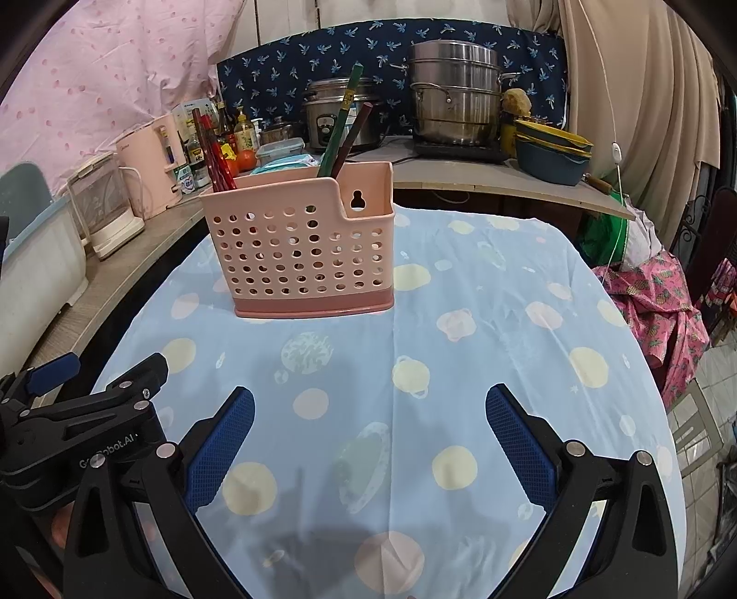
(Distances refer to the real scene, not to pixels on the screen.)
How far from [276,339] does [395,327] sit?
0.402 feet

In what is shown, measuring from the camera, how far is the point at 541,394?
0.703 feet

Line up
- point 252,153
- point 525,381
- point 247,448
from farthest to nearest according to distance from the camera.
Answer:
1. point 252,153
2. point 525,381
3. point 247,448

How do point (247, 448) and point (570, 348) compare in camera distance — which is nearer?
point (247, 448)

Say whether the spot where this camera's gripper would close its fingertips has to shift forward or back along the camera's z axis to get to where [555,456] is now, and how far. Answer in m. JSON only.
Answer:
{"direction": "back", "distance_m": 0.072}

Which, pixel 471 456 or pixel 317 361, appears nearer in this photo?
pixel 471 456

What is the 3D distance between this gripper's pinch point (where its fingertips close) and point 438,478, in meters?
0.11

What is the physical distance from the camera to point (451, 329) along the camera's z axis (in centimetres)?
28.0

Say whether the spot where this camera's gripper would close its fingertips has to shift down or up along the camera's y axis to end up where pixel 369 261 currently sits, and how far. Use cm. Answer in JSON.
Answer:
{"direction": "up", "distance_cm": 8.3}

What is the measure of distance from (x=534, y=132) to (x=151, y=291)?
910 mm

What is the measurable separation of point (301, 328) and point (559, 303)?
30.8 centimetres

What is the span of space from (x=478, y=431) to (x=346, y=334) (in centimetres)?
15.5

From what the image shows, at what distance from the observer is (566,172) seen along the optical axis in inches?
21.82

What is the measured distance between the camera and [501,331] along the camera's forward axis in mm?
273

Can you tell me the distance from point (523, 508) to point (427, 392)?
12.9cm

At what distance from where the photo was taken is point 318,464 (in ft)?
0.62

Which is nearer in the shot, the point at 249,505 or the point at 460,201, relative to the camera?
the point at 249,505

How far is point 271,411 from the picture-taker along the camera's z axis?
22.3 cm

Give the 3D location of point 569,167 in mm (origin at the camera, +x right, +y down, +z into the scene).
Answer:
(517, -367, 539)

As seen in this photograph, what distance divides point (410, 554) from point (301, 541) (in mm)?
75

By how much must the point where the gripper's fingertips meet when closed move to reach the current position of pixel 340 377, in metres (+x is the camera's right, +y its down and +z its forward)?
(-0.028, 0.023, 0.116)

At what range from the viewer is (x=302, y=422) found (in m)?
0.21

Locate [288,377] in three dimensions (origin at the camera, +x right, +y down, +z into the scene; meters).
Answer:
(-0.074, 0.061, 0.248)

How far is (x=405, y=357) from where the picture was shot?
25.7 centimetres

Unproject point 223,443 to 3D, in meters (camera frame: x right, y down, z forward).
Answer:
(-0.047, 0.043, 0.076)

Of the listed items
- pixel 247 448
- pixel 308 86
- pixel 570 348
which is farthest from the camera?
pixel 308 86

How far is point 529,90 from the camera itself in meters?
0.70
